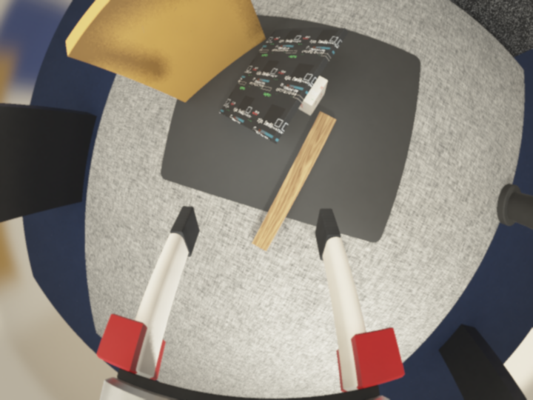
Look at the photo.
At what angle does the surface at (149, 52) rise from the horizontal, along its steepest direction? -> 90°.
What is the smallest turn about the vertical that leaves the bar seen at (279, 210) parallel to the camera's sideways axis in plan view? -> 63°.
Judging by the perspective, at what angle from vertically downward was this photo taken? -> 14°.
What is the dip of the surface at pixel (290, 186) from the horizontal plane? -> 0°.
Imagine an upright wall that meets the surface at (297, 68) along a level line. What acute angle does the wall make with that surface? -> 54°.
